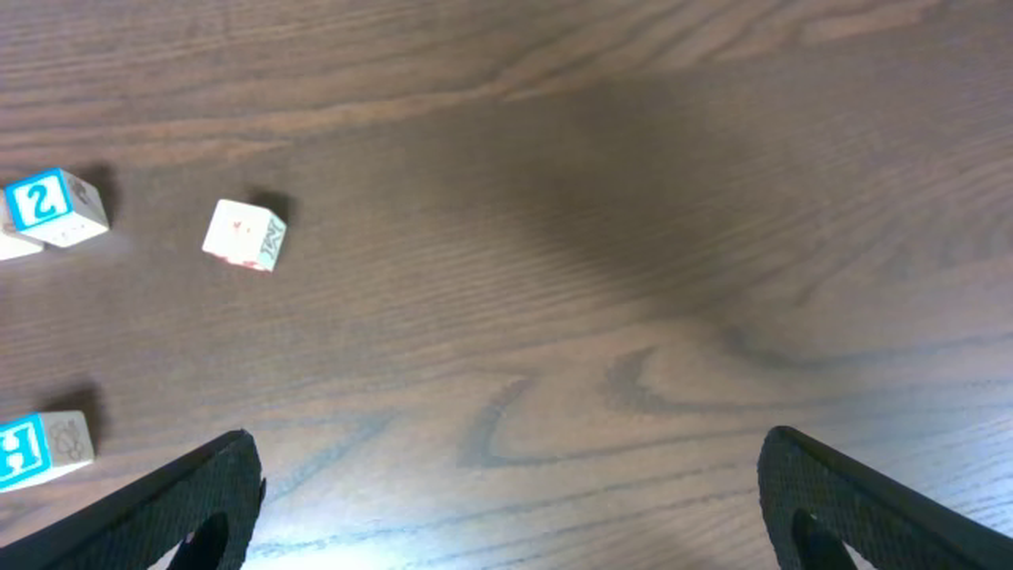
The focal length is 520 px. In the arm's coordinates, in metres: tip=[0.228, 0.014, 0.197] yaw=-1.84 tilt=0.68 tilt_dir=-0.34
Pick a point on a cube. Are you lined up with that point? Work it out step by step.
Cube: pixel (48, 450)
Spot straight below the gripper: (483, 431)
Offset right in the picture ≈ -0.216 m
Offset up in the picture ≈ -0.009 m
Picture right, in the arm's axes = (cos(yaw), sin(yaw)) = (cos(-1.84), sin(-1.84)) = (-0.266, -0.964)
Picture up, in the arm's axes = (-sin(yaw), cos(yaw)) = (0.964, -0.266)
Move = offset right × picture right + offset up × picture up = -0.216 × (-0.266, -0.964) + (-0.009) × (0.964, -0.266) = (0.049, 0.211) m
Goal = tip + move = (0.228, 0.014) + (0.049, 0.211) = (0.277, 0.225) m
Length of the move = √(0.049² + 0.211²) = 0.217 m
Lined up (within 0.02 m)? 0.217 ≥ 0.02, so no
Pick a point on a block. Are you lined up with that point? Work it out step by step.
Block: pixel (54, 200)
Spot straight below the gripper: (483, 431)
Offset right in the picture ≈ -0.237 m
Offset up in the picture ≈ 0.121 m
Picture right, in the arm's axes = (cos(yaw), sin(yaw)) = (cos(-1.84), sin(-1.84)) = (-0.266, -0.964)
Picture up, in the arm's axes = (-sin(yaw), cos(yaw)) = (0.964, -0.266)
Move = offset right × picture right + offset up × picture up = -0.237 × (-0.266, -0.964) + 0.121 × (0.964, -0.266) = (0.180, 0.196) m
Goal = tip + move = (0.228, 0.014) + (0.180, 0.196) = (0.408, 0.210) m
Length of the move = √(0.180² + 0.196²) = 0.266 m
Lined up (within 0.02 m)? 0.266 ≥ 0.02, so no
